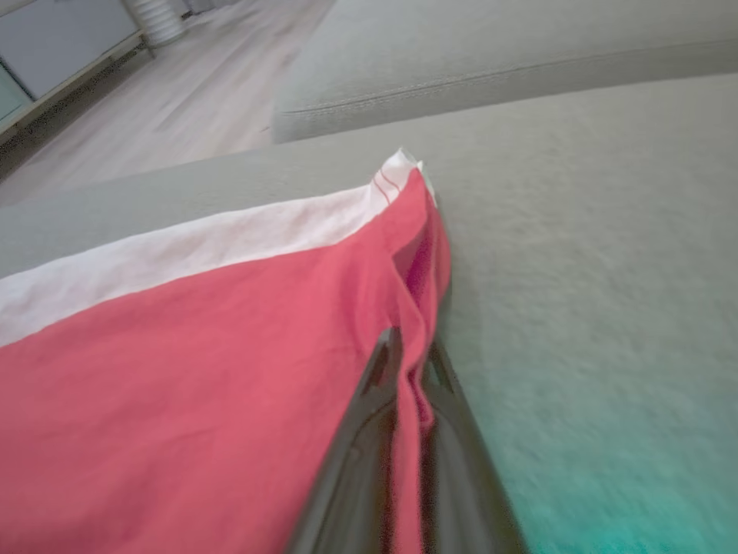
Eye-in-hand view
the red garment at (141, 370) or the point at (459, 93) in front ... the red garment at (141, 370)
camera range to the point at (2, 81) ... 174.1cm
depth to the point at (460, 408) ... 7.1cm
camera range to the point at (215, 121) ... 143.9cm
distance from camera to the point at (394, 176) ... 15.1cm
